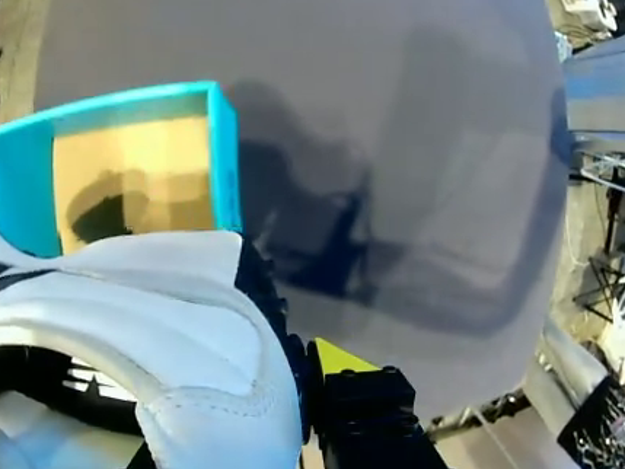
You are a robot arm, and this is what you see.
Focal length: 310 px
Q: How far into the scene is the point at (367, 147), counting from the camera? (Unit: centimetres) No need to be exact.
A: 40
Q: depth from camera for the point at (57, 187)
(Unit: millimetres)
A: 336
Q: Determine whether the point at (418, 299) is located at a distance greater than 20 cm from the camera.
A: Yep.
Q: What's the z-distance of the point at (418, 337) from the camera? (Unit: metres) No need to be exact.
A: 0.49
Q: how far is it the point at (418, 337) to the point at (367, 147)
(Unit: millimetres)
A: 323
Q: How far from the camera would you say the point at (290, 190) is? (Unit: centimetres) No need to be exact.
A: 40
